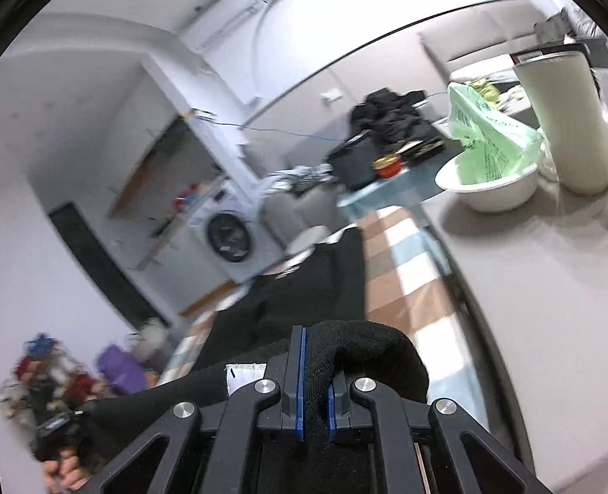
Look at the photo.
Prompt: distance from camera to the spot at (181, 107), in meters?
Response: 1.99 m

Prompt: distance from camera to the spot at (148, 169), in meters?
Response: 2.75 m

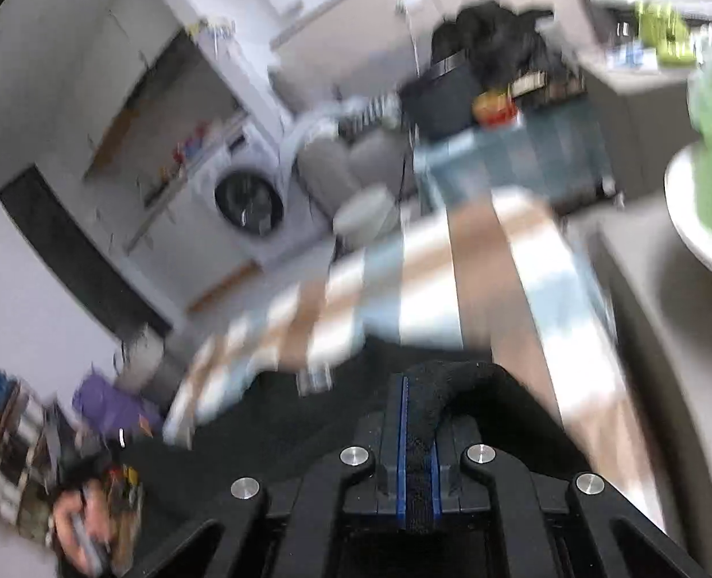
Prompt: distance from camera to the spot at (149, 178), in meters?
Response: 2.81 m

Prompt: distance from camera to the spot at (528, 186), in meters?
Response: 0.94 m

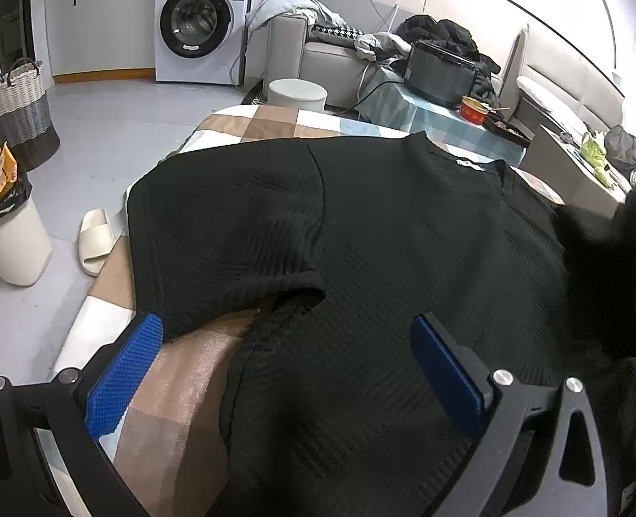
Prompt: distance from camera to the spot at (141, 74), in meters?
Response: 1.86 m

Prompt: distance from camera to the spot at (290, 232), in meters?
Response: 0.24 m

